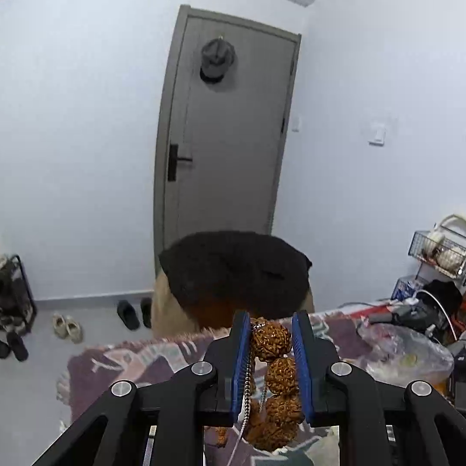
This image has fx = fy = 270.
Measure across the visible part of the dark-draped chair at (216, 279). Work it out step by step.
Actual size ≈ 52.8 cm
Edges: (154, 288), (311, 267)
Size in pixels = sqrt((311 - 154)^2 + (288 - 267)^2) = 158 px
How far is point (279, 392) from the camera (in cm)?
11.2
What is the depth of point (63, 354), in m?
1.127
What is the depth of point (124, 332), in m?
1.447
